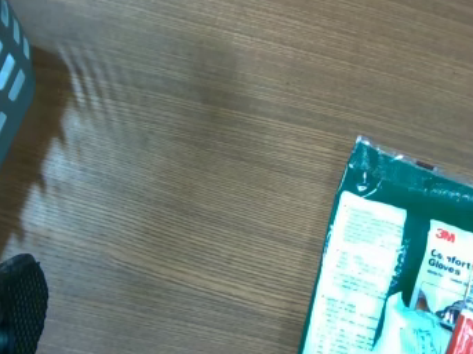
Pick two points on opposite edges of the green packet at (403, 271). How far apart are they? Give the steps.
Physical size ≈ 11.1 cm
Opposite edges: (324, 250), (467, 288)
Size in pixels = √((467 - 324)² + (288 - 250)²) = 148 px
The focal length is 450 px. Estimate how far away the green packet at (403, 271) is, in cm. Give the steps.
Distance from the camera = focal length · physical size / size in pixels = 450 · 11.1 / 148 = 33.8 cm
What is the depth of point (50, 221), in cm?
32.0
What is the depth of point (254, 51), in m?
0.380
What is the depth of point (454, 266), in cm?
33.6
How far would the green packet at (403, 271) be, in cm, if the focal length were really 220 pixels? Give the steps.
Distance from the camera = focal length · physical size / size in pixels = 220 · 11.1 / 148 = 16.5 cm
